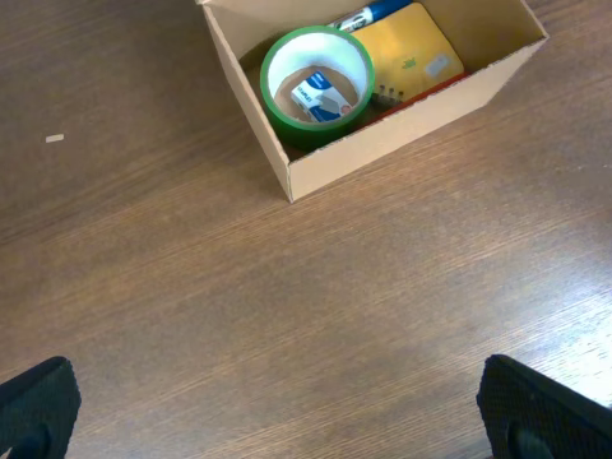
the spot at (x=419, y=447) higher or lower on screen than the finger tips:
lower
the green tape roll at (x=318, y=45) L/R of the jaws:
right
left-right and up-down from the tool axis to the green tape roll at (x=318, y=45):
right 0.03 m, then up 0.06 m
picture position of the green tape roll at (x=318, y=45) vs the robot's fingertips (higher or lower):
higher
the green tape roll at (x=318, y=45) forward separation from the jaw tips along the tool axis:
0.31 m
